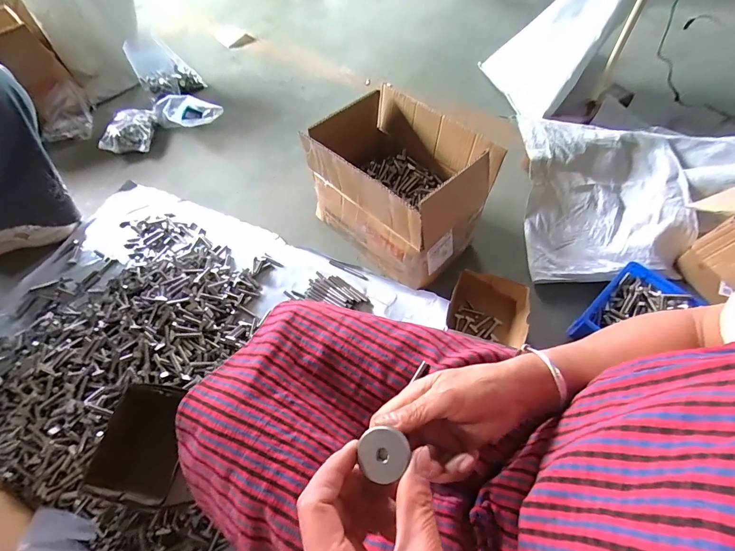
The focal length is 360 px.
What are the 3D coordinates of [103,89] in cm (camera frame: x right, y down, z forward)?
(-96.9, -68.2, 131.6)

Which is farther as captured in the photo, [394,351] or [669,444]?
[394,351]

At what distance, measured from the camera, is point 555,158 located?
910 mm

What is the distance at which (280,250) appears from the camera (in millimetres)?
908

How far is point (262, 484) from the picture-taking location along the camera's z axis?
29.1 centimetres

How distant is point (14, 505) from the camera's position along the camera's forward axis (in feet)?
1.98

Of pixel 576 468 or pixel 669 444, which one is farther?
pixel 576 468

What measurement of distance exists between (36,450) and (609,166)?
139.5 cm

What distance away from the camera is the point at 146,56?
1.16 meters

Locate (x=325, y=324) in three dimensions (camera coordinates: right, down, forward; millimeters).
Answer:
(-46, 54, 395)

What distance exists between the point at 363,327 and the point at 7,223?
945mm

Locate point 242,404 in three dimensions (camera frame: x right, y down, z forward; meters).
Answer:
(-0.112, 0.116, 0.321)

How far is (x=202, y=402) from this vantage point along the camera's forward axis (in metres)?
0.33

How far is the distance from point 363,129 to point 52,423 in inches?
33.53

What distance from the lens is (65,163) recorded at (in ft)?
3.36

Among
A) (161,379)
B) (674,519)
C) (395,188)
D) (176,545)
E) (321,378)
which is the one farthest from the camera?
(395,188)

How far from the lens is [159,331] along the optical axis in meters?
0.70

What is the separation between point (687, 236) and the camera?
2.701 ft

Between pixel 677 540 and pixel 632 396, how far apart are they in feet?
0.32

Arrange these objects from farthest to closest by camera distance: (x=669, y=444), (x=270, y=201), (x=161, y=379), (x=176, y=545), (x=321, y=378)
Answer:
(x=270, y=201) → (x=161, y=379) → (x=176, y=545) → (x=321, y=378) → (x=669, y=444)

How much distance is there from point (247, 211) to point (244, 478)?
2.606 ft

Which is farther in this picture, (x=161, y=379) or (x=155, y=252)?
(x=155, y=252)

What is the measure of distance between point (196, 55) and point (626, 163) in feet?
4.80
